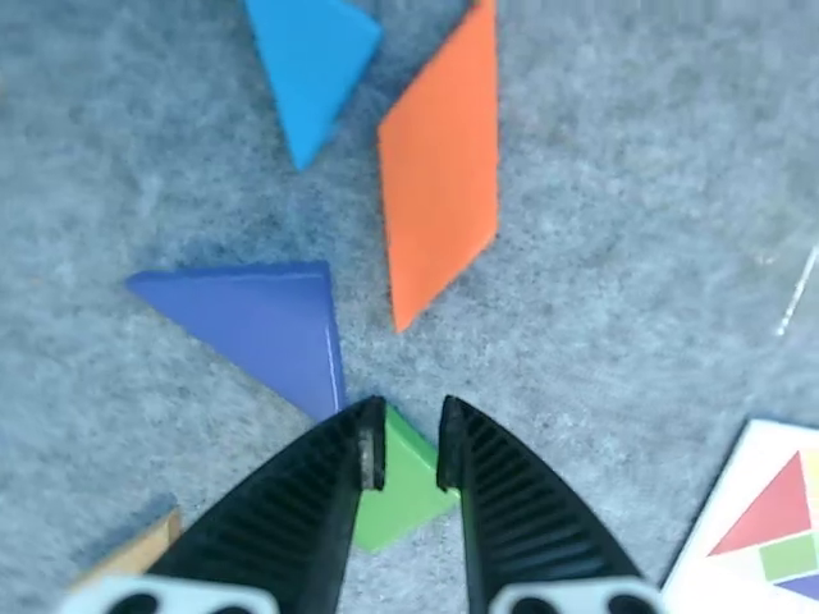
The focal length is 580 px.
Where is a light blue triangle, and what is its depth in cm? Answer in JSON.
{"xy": [310, 58], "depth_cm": 11.7}
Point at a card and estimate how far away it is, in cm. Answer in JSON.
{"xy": [768, 511], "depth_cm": 16.9}
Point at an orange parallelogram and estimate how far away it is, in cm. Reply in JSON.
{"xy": [442, 168], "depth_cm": 12.5}
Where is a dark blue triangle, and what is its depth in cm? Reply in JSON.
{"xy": [264, 325], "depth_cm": 13.9}
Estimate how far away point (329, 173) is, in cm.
13.5
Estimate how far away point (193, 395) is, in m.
0.159
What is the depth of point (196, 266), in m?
0.144
